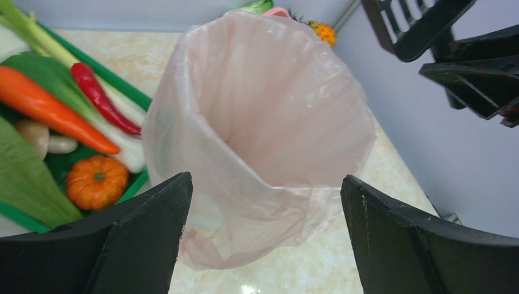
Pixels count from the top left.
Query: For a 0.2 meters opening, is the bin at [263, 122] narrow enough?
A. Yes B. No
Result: B
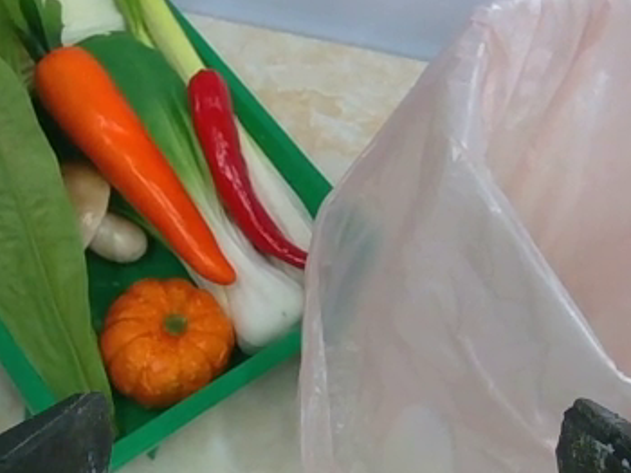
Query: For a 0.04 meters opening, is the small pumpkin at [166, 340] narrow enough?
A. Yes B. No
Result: B
